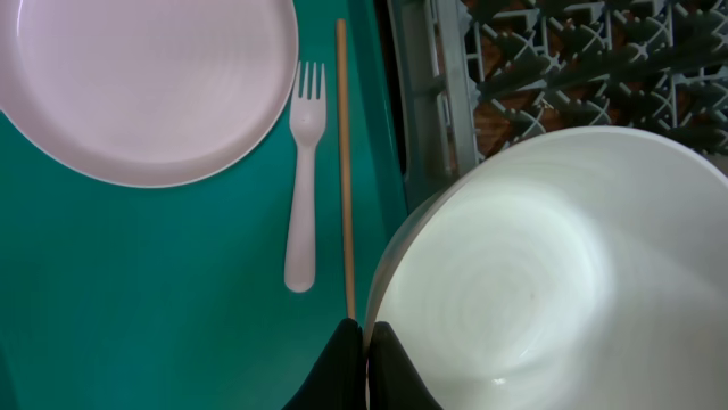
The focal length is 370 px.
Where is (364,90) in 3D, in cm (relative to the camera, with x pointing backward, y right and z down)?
(-26.4, 0.0, -8.3)

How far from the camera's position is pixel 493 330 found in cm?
12.8

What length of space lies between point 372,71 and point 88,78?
0.18m

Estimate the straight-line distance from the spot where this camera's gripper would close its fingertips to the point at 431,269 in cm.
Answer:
3.8

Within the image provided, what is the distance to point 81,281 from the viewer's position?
252 mm

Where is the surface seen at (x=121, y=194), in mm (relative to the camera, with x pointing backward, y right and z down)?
(-250, -166, -8)

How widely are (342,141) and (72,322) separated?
22.7 centimetres

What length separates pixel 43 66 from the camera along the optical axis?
0.23 m

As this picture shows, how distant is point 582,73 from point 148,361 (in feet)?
1.23

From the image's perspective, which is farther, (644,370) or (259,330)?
(259,330)

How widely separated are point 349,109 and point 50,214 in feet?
0.70

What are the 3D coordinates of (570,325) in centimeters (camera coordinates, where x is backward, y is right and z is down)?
(-13.0, 7.3, 4.2)

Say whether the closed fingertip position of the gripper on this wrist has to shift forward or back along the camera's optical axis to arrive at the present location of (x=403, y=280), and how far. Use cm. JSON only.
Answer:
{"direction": "forward", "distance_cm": 2.6}

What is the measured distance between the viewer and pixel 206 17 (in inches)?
9.59

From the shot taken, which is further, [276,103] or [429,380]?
[276,103]

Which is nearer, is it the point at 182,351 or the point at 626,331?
the point at 626,331

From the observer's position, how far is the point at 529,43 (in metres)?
0.25

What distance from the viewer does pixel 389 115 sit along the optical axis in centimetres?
25.8

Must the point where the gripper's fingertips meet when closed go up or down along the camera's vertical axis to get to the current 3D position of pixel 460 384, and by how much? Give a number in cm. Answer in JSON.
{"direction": "down", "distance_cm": 2.9}

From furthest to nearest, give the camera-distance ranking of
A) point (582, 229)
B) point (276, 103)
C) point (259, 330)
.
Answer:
point (259, 330) → point (276, 103) → point (582, 229)

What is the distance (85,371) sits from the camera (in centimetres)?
25.9

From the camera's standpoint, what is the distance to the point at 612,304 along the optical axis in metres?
0.13

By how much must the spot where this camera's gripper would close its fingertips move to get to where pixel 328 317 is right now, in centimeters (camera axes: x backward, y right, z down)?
(-18.4, -2.7, 5.0)

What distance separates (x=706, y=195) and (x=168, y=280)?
0.941 feet

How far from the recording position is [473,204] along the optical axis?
0.12 meters

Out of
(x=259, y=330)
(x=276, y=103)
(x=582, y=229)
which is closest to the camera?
(x=582, y=229)
